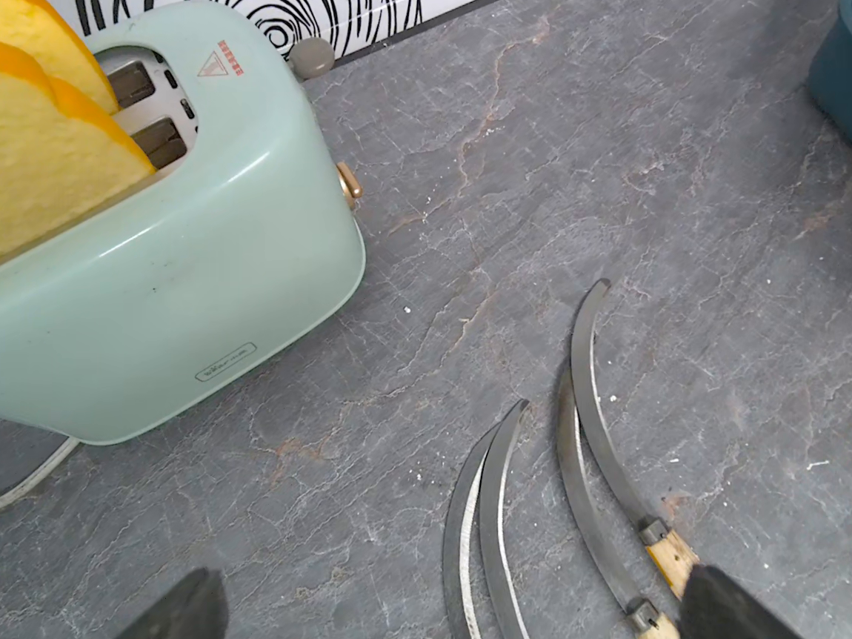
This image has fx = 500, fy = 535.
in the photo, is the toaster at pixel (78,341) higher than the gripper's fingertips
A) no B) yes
B) yes
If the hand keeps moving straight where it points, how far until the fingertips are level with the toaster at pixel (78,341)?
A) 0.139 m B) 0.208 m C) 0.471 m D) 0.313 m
A) 0.139 m
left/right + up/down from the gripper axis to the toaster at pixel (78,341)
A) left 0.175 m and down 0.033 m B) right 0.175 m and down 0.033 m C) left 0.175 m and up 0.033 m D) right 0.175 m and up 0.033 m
A) left 0.175 m and down 0.033 m
